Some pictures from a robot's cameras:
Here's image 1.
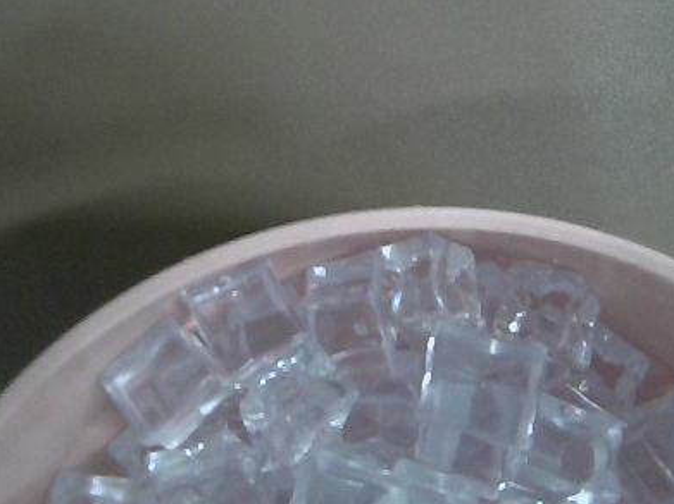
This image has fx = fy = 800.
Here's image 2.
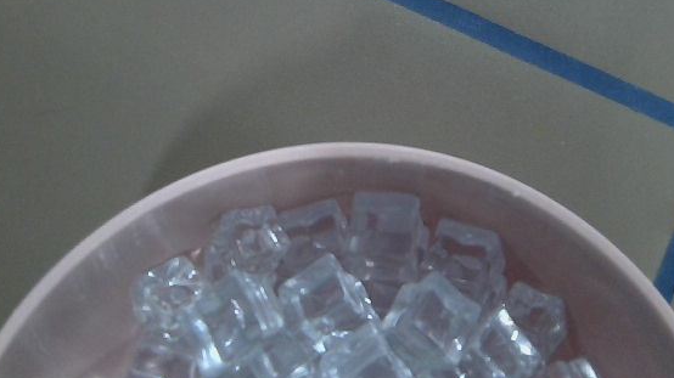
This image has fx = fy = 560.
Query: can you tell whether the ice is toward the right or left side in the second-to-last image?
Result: left
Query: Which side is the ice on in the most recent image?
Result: right
